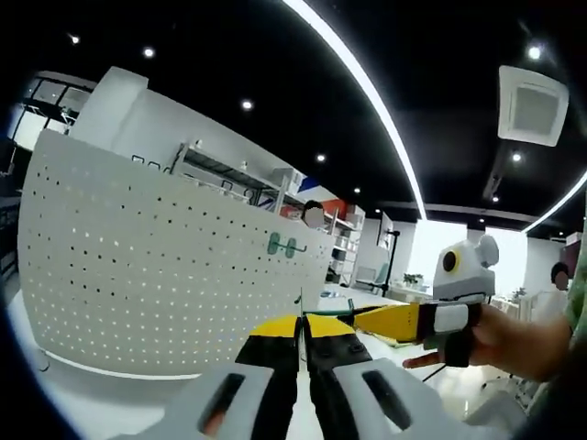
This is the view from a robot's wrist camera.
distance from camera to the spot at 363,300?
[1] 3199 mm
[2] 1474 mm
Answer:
2
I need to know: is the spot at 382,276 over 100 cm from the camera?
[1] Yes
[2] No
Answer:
1
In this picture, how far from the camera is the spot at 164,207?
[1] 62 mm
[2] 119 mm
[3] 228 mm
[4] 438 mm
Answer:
3
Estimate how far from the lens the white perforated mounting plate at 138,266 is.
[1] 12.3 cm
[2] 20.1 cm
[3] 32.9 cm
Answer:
2
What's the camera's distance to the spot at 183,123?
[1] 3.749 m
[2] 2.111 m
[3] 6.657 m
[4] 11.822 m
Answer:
2
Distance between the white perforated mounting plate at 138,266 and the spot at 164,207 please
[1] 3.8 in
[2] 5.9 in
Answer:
1
